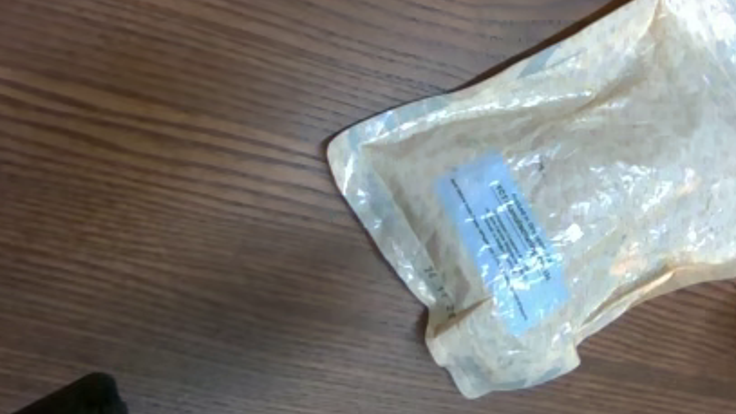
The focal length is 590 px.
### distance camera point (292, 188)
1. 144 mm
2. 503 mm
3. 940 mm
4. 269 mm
4

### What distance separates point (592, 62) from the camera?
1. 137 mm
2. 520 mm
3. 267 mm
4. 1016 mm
3

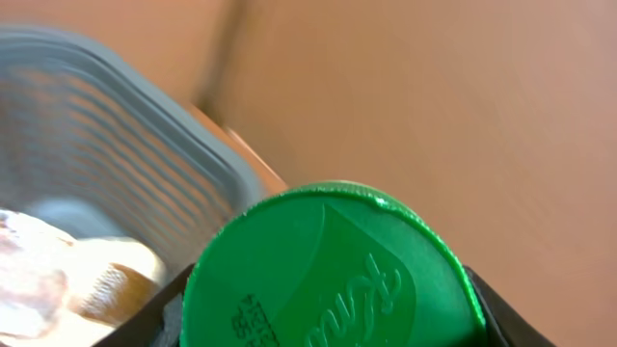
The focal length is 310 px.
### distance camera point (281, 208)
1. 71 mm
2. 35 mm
1

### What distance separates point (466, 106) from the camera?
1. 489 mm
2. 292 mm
1

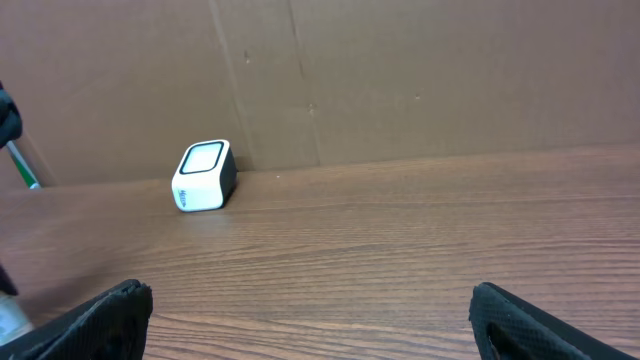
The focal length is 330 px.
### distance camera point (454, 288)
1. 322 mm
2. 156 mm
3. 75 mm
1

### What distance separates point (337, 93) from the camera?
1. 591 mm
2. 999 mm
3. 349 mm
1

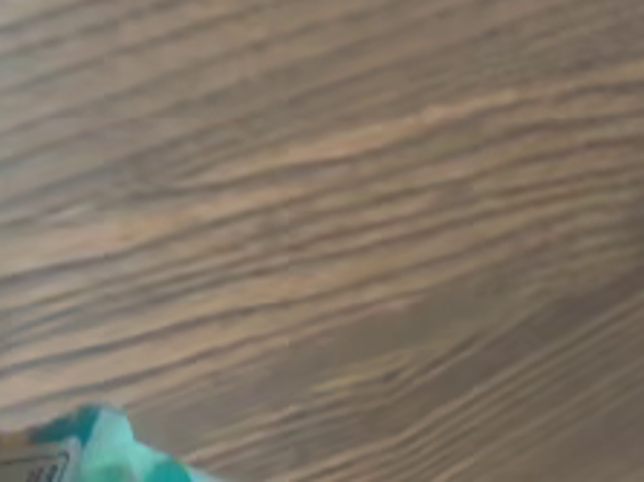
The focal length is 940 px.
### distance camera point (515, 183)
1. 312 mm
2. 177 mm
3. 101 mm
1

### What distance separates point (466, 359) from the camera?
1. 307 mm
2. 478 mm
1

